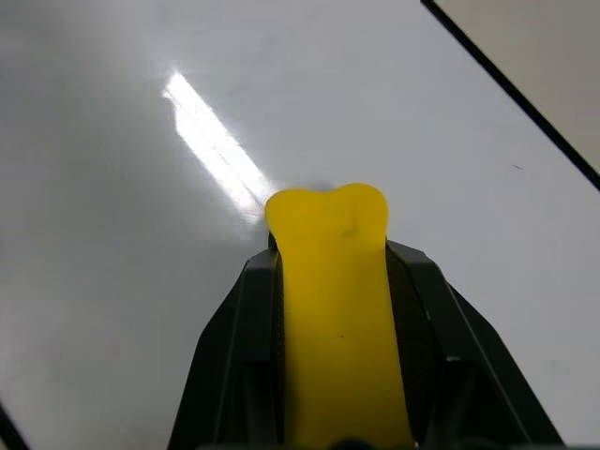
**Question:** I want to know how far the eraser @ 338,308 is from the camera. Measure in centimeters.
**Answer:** Depth: 8.4 centimeters.

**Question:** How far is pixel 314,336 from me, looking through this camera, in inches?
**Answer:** 3.2 inches, roughly.

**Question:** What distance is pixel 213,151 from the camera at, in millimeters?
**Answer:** Estimated at 117 millimeters.

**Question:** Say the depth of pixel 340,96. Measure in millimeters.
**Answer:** It's about 127 millimeters away.

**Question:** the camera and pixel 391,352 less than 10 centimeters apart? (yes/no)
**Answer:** yes

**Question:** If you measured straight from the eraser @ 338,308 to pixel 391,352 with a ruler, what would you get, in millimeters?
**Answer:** About 14 millimeters.

